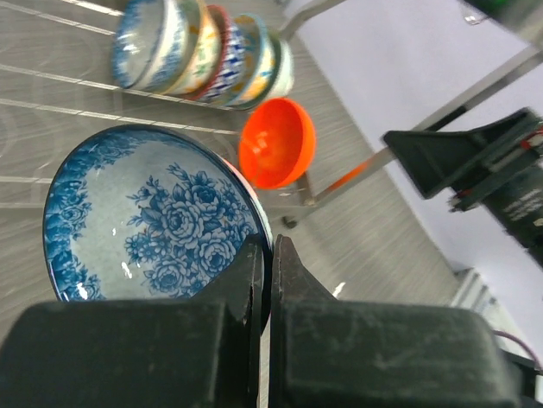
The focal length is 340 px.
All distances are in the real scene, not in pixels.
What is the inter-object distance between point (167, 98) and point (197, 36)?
94 millimetres

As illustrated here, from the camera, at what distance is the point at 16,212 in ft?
1.065

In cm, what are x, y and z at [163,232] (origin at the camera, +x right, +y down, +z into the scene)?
(-5.7, 1.5, 17.8)

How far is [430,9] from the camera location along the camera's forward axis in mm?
587

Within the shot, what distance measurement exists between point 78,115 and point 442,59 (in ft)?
1.950

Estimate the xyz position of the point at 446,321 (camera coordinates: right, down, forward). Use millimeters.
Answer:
(17, 12, 33)

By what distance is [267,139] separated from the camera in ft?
1.443

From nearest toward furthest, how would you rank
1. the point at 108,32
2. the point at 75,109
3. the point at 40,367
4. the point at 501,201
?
1. the point at 40,367
2. the point at 501,201
3. the point at 75,109
4. the point at 108,32

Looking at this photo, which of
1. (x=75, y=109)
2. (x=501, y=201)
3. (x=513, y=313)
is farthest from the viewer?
(x=513, y=313)

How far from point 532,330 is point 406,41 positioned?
61.2 centimetres

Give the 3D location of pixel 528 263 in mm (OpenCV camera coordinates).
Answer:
(478, 110, 623)

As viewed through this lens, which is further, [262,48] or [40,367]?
[262,48]

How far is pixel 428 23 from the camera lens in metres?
0.597

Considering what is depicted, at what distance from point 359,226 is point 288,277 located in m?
0.500

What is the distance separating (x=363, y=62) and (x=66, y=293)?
69.6 centimetres

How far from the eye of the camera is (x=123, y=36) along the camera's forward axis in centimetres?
40.5

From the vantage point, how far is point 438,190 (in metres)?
0.296

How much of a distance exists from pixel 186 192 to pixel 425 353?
0.146 meters

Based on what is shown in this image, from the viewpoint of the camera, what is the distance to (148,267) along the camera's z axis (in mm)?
180

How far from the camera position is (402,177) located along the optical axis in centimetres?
72.4

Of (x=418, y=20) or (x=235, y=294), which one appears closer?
(x=235, y=294)

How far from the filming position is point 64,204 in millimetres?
172

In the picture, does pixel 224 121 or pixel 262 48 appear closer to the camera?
pixel 262 48
